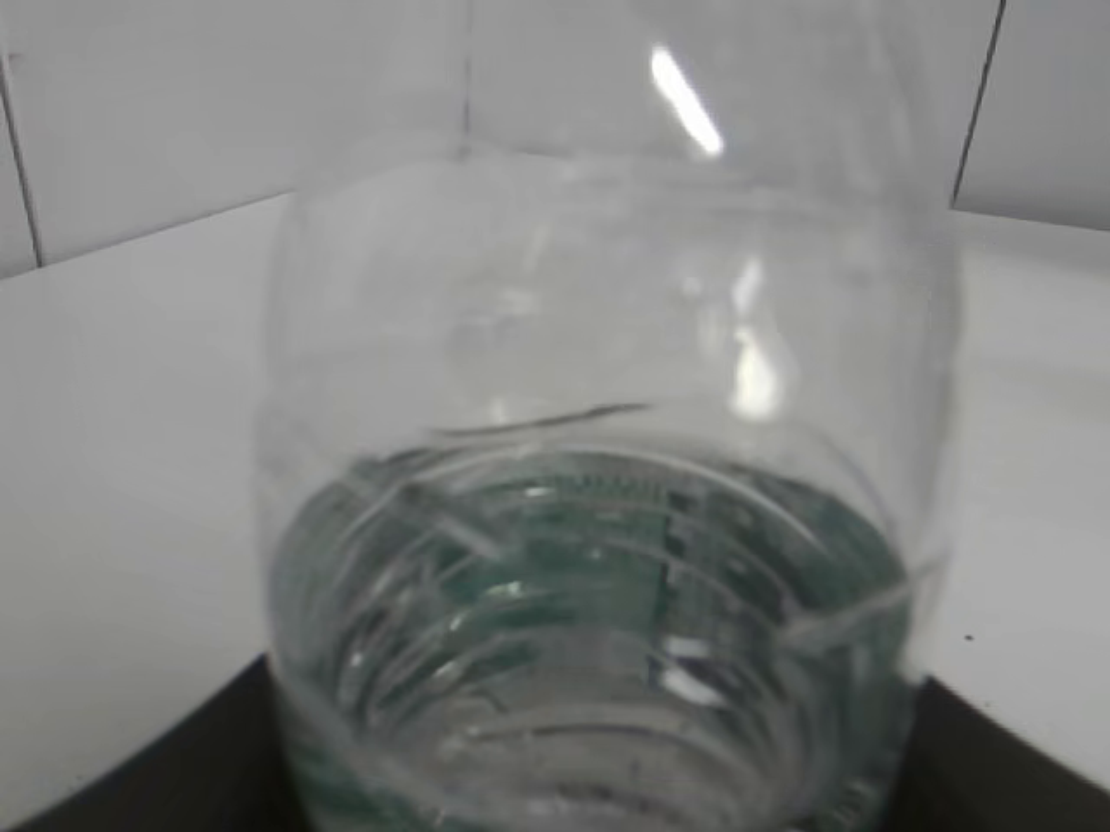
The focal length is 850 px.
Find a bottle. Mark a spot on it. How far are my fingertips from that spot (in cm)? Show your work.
Where the fingertips would meet: pixel (574, 638), depth ≈ 12.0 cm
Bottle: pixel (602, 425), depth ≈ 30.8 cm
Ahead = object depth - fingertip depth = 30.8 - 12.0 = 18.8 cm
Right of the fingertips ≈ 1.4 cm
Down from the fingertips ≈ -2.1 cm
Total distance = √(ahead² + right² + down²) = √(18.8² + 1.4² + (-2.1)²) = 19.0 cm
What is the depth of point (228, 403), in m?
0.302
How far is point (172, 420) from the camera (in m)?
0.290
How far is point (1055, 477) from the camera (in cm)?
28.6
